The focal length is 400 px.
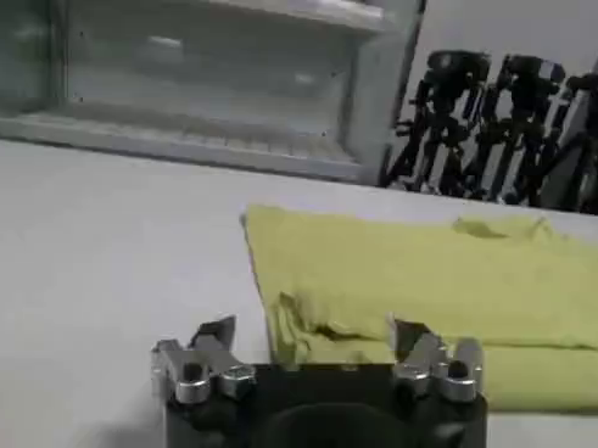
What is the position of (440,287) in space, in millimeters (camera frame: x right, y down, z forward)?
(120, 55, 344)

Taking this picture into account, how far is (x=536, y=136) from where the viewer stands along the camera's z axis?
50.51 inches

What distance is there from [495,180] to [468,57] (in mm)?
407

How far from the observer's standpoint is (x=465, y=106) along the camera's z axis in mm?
1041

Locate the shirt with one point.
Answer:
(470, 304)

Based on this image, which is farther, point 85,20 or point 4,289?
point 85,20

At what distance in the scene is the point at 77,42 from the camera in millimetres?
1193

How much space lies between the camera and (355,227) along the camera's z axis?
1.456 feet

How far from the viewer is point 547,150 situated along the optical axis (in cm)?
141.9

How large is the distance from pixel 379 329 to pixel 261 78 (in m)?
1.179

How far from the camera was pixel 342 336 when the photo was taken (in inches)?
10.08

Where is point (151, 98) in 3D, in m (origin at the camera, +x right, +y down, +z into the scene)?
(-0.471, -0.402, 1.273)

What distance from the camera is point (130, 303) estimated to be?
9.72 inches

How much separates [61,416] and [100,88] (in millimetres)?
1300

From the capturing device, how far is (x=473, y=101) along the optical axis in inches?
40.65

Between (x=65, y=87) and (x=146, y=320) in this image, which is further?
(x=65, y=87)

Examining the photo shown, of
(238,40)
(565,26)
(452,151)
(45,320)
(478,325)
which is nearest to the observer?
(45,320)

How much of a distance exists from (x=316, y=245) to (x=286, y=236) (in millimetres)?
29
